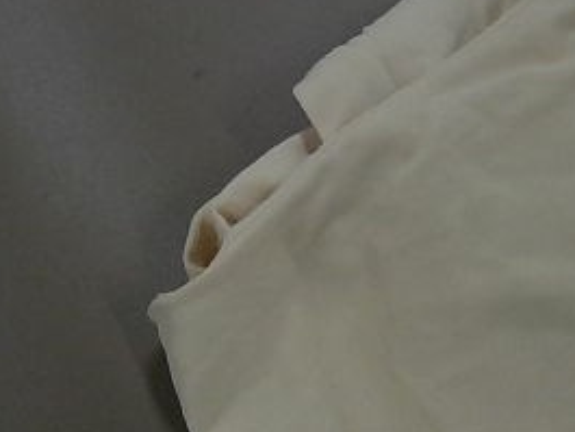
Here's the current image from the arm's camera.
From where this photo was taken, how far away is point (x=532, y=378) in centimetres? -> 27.1 cm
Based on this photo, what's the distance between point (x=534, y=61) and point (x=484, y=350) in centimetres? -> 9.0 cm
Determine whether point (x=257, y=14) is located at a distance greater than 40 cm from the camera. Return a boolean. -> false
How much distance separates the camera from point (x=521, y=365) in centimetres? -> 27.3 cm
